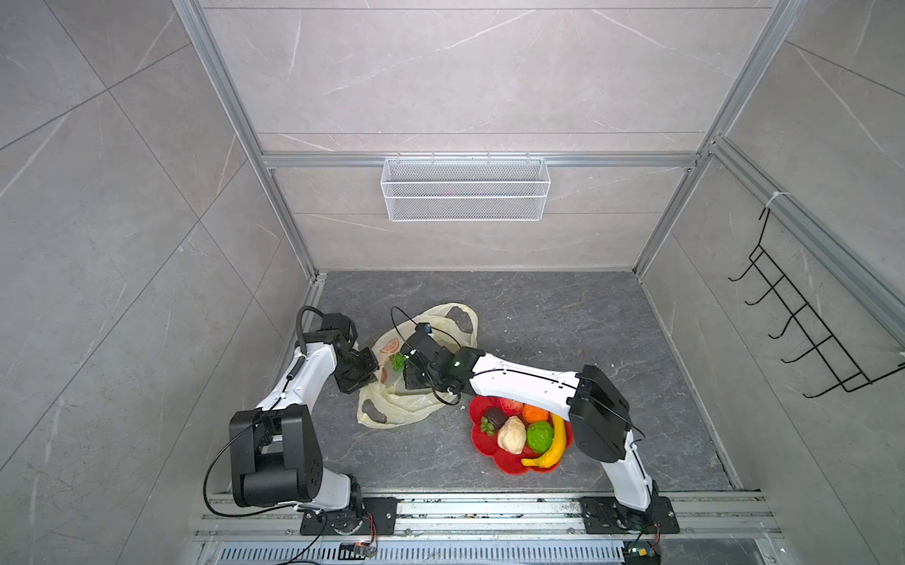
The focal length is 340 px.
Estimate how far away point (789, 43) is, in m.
0.713
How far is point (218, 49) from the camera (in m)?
0.752
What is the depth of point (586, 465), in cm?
82.4
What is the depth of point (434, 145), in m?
0.919
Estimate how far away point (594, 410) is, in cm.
49.2
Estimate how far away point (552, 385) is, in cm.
53.0
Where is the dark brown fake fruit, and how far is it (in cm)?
(497, 415), 84.0 cm
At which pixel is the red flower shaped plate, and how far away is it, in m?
(489, 446), 0.835 m
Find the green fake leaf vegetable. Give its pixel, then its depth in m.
(540, 433), 0.805 m
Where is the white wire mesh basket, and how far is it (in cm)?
(410, 194), 95.2 cm
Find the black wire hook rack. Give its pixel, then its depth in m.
(845, 375), 0.602 m
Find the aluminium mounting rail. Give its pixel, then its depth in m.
(492, 529), 0.742 m
